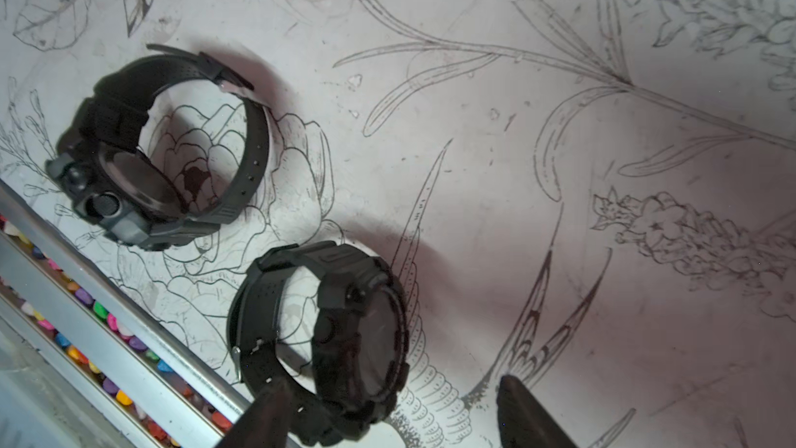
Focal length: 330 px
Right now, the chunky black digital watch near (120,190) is 4.9 inches from the gripper tips.
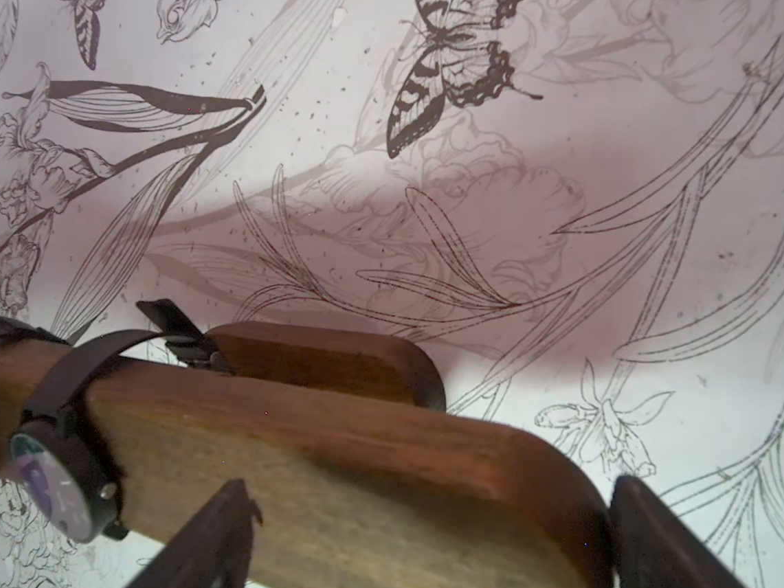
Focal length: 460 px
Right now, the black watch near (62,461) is 4.5 inches from the gripper tips.
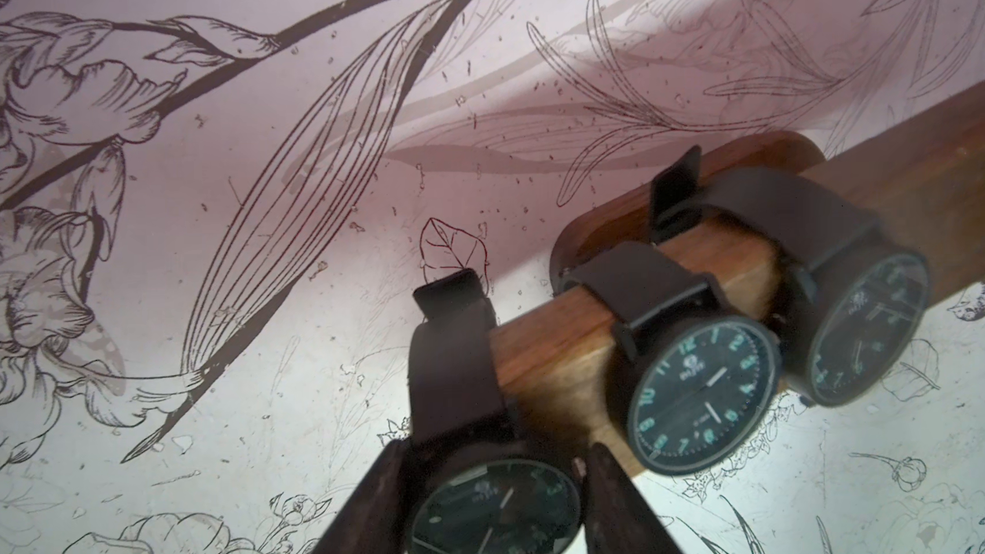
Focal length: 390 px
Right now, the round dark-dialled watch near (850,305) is 3.5 inches from the gripper tips.
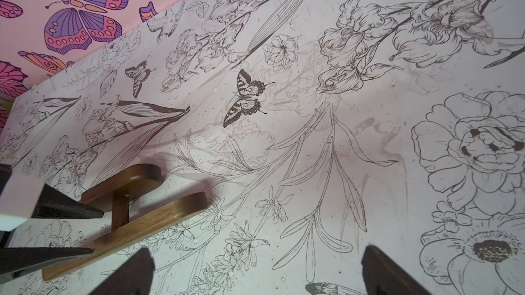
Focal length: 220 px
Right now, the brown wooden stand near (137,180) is 9.7 inches from the gripper tips.
